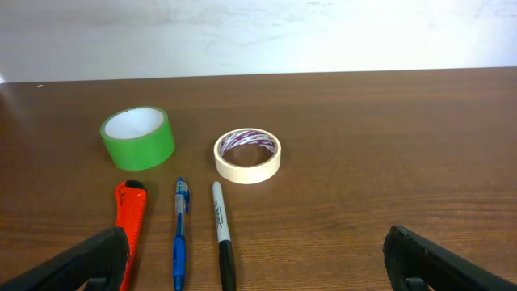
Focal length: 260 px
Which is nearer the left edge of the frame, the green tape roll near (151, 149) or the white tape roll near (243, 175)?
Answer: the green tape roll
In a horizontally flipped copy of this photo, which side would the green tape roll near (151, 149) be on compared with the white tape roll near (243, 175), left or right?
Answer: right
